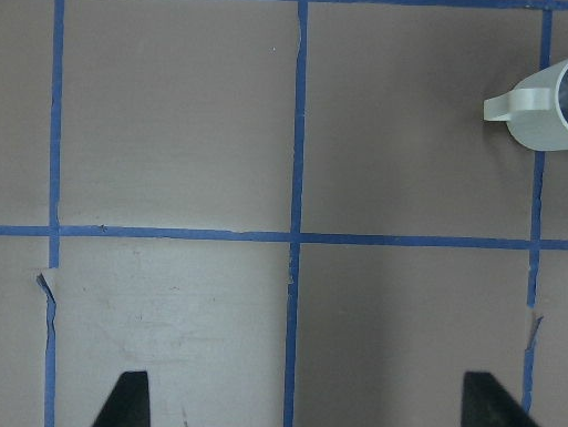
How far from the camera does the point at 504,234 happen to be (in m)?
0.529

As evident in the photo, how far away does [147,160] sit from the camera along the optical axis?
0.510 meters

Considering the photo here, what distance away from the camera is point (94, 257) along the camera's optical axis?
1.682ft

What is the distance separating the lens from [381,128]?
1.699ft

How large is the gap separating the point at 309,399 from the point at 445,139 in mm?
297

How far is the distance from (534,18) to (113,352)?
0.541 meters

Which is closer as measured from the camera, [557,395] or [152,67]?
[152,67]

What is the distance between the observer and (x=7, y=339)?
513mm

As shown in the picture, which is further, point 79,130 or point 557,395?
point 557,395

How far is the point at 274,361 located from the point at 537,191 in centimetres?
31.7

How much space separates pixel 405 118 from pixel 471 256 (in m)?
0.155

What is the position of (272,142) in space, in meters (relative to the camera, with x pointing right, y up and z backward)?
(-0.011, 0.071, -0.514)

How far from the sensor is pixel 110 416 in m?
0.119

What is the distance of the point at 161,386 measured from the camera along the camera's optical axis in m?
0.523

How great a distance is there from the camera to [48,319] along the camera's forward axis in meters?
0.514

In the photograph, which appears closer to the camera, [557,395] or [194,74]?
[194,74]

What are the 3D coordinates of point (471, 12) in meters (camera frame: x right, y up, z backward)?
(0.187, 0.200, -0.515)

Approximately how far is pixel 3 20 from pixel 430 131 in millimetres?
441

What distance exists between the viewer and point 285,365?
20.74 inches

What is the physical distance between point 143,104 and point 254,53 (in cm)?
12.2

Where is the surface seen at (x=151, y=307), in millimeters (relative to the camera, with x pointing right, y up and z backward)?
(-135, -95, -518)
